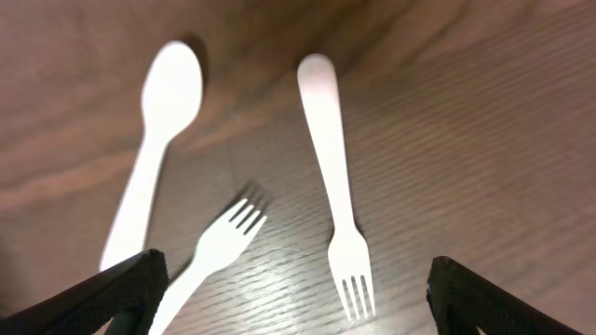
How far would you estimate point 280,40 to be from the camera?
17.9 cm

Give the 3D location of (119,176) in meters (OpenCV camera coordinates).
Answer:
(-0.114, 0.007, 0.196)

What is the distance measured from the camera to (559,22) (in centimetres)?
17.0

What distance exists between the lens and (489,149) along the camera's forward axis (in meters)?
0.182

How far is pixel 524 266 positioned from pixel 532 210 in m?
0.037

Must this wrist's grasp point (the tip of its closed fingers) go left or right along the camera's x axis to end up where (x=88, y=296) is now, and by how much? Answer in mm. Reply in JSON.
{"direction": "left", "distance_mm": 45}

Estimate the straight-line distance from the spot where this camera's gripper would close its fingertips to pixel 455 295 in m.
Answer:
0.046

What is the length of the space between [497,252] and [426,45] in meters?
0.137

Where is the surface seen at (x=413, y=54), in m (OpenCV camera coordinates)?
(0.070, -0.066, 0.177)

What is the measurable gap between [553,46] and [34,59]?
312 millimetres

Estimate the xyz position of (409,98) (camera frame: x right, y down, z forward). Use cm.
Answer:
(6.8, -4.1, 18.0)

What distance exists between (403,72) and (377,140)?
0.043 meters

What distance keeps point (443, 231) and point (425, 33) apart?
0.121 metres

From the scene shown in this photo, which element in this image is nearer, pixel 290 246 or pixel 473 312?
pixel 473 312

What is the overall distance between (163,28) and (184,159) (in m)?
0.080

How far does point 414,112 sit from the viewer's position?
18.1 centimetres

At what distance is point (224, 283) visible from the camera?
0.202m

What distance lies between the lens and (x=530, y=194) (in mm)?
184

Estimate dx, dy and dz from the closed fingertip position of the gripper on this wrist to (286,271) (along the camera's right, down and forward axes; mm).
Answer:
(-6, 34, 104)

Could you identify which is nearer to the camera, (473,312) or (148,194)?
(473,312)

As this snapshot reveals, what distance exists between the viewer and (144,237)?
0.658 feet

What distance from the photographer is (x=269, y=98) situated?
184 millimetres

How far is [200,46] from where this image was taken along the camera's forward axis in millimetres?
182

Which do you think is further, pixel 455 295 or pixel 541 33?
pixel 541 33

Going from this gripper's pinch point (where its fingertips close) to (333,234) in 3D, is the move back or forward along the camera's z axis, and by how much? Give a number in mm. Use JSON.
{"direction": "forward", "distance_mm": 99}
